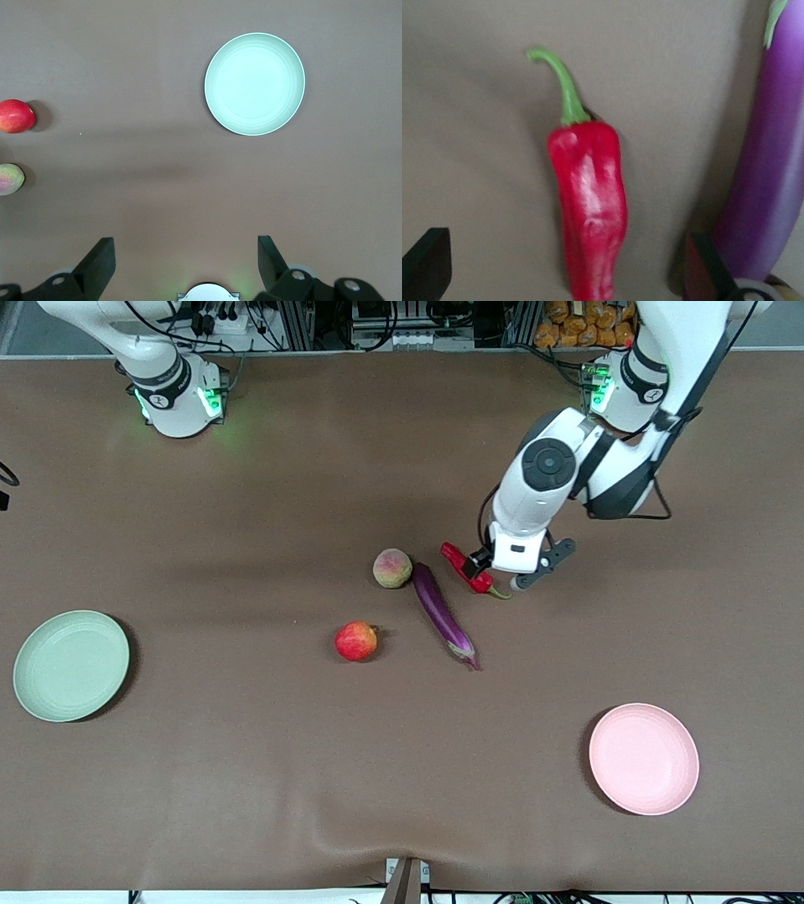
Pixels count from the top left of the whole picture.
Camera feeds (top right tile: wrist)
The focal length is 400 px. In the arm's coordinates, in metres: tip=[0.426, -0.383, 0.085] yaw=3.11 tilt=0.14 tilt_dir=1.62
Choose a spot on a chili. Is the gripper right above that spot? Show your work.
Chili: pixel (590, 213)
Going straight down, the gripper lands at: (574, 190)
Offset right in the picture ≈ 0.008 m
Offset up in the picture ≈ -0.014 m
Picture right, in the arm's axes = (cos(yaw), sin(yaw)) = (cos(3.11), sin(3.11)) = (-1.000, 0.032)
Picture up, in the arm's axes = (-sin(yaw), cos(yaw)) = (-0.032, -1.000)
Move = offset right × picture right + offset up × picture up = 0.008 × (-1.000, 0.032) + (-0.014) × (-0.032, -1.000) = (-0.008, 0.014) m
Goal = tip + move = (0.426, -0.383) + (-0.008, 0.014) = (0.418, -0.369) m
Distance to move = √((-0.008)² + 0.014²) = 0.016 m
Lined up (within 0.02 m)? 0.016 < 0.02, so yes
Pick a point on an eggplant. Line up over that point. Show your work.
Eggplant: pixel (782, 151)
Going straight down, the gripper lands at: (574, 190)
Offset right in the picture ≈ 0.115 m
Offset up in the picture ≈ 0.021 m
Picture right, in the arm's axes = (cos(yaw), sin(yaw)) = (cos(3.11), sin(3.11)) = (-1.000, 0.032)
Picture up, in the arm's axes = (-sin(yaw), cos(yaw)) = (-0.032, -1.000)
Move = offset right × picture right + offset up × picture up = 0.115 × (-1.000, 0.032) + 0.021 × (-0.032, -1.000) = (-0.116, -0.017) m
Goal = tip + move = (0.426, -0.383) + (-0.116, -0.017) = (0.310, -0.400) m
Distance to move = √((-0.116)² + (-0.017)²) = 0.117 m
Lined up already (within 0.02 m)? 0.117 ≥ 0.02, so no
